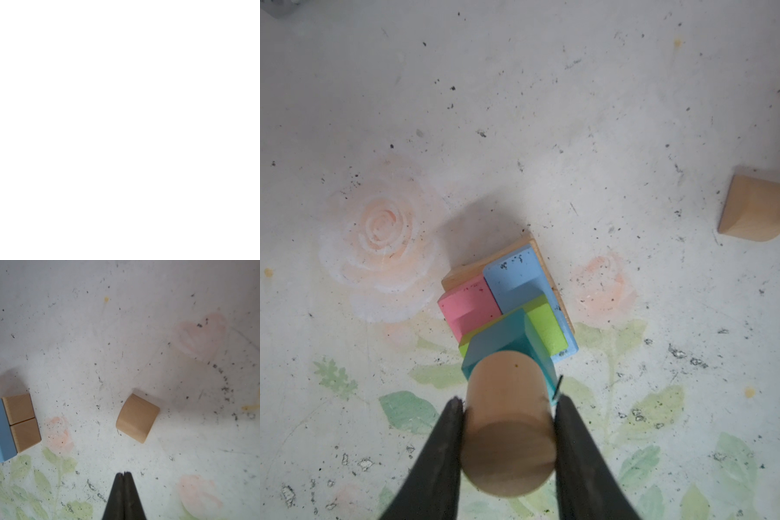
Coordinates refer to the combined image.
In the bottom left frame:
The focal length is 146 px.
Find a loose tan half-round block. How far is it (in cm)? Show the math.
Location: (136, 417)
Edge pixels: (128, 435), (146, 400)
Size in pixels = √((146 - 128)² + (435 - 400)²) = 39 px
Actual size ≈ 3.3 cm
Depth = focal length × actual size / size in pixels = 146 × 3.3 / 39 = 12.4 cm
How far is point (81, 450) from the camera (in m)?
0.168
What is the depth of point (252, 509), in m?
0.119
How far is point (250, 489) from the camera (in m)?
0.117
